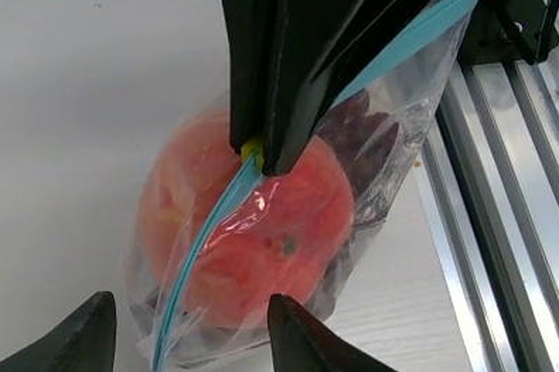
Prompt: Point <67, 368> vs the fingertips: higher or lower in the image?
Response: lower

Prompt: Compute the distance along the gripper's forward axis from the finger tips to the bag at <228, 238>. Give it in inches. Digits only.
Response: 1.3

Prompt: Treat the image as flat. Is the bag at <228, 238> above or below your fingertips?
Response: above

